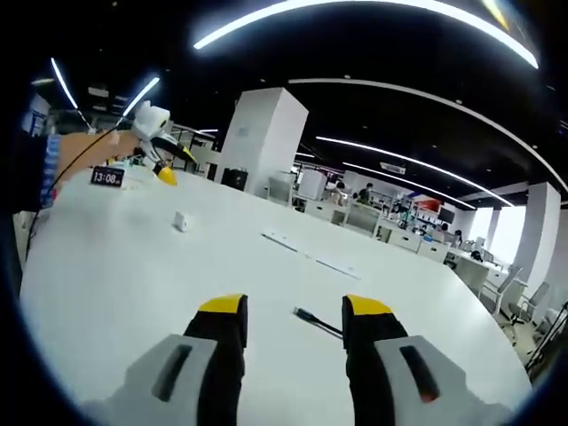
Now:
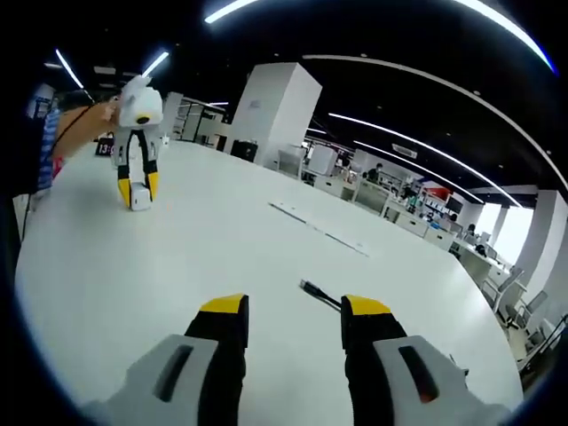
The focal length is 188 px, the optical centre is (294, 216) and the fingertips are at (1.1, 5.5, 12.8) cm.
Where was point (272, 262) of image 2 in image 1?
[266, 291]
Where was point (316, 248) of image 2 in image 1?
[308, 276]
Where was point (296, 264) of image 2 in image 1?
[289, 291]
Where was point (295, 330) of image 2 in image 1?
[291, 354]
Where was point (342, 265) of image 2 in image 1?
[333, 291]
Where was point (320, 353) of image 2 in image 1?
[317, 376]
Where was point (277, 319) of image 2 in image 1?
[273, 344]
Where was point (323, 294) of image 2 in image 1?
[316, 319]
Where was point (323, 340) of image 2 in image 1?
[319, 363]
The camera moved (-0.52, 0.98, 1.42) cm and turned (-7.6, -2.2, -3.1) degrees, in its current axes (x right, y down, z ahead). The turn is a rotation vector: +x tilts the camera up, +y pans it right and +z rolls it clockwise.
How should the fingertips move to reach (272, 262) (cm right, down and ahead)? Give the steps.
Same point in image 1: (266, 291)
Lens distortion: small
Without the rotation = (266, 291) rotated by (7.6, 2.2, 3.1) degrees = (271, 262)
Parallax in x = 271 - 272 = -1 px, too small to triangulate
Depth: about 25.7 cm
Right of the camera: about -3.1 cm
Down from the camera: about 6.5 cm
From the fingertips = (right, down, depth) - fingertips = (-3.1, 6.5, 25.7) - (1.1, 5.5, 12.8) = (-4.2, 1.0, 12.9) cm
Between the fingers? no
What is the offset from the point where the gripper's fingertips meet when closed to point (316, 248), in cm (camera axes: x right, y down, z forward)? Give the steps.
Same point in image 1: (308, 276)
Lens distortion: small
Without the rotation = (308, 276) rotated by (7.6, 2.2, 3.1) degrees = (312, 250)
Parallax in x = 312 - 316 = -4 px, too small to triangulate
Depth: about 34.7 cm
Right of the camera: about 4.1 cm
Down from the camera: about 6.2 cm
From the fingertips = (right, down, depth) - fingertips = (4.1, 6.2, 34.7) - (1.1, 5.5, 12.8) = (3.0, 0.7, 21.9) cm
Between the fingers? no
